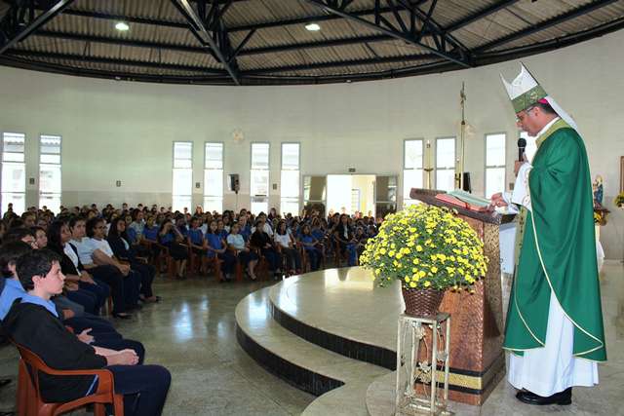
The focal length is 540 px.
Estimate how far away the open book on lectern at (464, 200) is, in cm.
252.0
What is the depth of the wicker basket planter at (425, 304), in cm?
227.9
